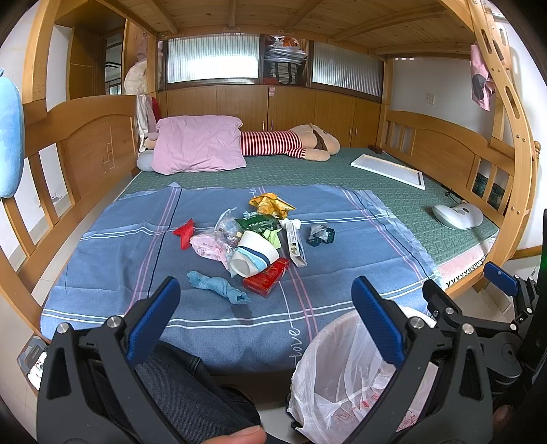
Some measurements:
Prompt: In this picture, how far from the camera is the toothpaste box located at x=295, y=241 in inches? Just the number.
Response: 19.6

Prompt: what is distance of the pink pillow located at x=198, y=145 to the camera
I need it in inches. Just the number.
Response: 39.5

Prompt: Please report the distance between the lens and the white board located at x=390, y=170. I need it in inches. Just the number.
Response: 46.7

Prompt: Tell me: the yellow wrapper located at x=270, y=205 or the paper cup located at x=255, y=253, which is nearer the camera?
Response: paper cup

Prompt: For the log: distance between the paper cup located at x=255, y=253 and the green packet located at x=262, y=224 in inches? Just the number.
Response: 4.1

